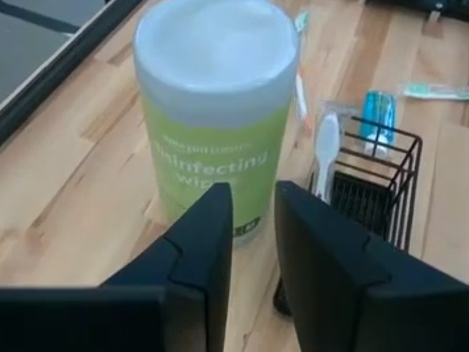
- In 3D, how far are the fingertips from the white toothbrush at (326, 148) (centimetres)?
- Around 16.5 cm, I'd say.
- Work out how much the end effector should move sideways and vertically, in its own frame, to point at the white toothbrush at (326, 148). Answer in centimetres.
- Shift 5.6 cm to the right and 4.9 cm down.
